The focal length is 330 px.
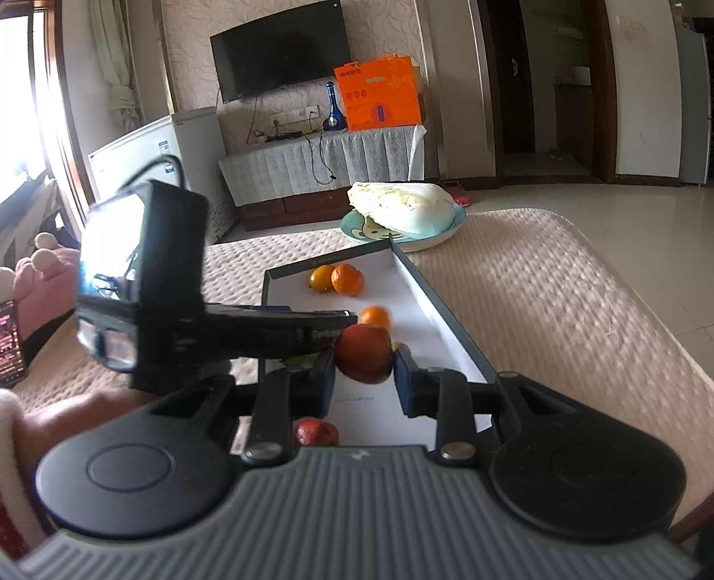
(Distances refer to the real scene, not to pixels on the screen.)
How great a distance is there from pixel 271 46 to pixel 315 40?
29.1 cm

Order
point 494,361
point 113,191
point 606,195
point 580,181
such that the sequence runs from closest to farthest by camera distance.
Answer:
point 494,361, point 113,191, point 606,195, point 580,181

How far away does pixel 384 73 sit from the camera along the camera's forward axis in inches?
56.99

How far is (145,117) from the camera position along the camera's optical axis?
2.007m

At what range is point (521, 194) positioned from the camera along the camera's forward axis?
6.582 ft

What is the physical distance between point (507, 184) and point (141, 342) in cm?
246.1

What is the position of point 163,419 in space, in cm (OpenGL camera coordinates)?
(-4.4, -3.2, -5.8)

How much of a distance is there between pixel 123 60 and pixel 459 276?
2884 mm

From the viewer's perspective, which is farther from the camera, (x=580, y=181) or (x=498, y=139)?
(x=580, y=181)

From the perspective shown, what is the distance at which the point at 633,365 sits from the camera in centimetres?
22.2

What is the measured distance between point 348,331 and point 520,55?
3.551m

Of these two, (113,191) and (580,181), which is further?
(580,181)

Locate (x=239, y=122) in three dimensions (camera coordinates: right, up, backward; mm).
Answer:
(-872, 1067, -2052)

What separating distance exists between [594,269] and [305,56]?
80.34 inches

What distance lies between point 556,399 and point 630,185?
9.493 feet

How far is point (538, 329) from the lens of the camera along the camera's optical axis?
29.9 cm

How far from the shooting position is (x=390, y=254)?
44.2cm

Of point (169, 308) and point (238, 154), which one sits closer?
point (169, 308)

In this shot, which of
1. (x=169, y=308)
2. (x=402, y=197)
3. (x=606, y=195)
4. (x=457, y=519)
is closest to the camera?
(x=457, y=519)

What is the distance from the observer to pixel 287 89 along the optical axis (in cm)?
192.5

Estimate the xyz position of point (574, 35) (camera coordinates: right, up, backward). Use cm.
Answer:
(214.5, 242.3, -215.4)

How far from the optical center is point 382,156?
1.701 m

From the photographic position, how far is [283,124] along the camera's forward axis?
205.3 centimetres
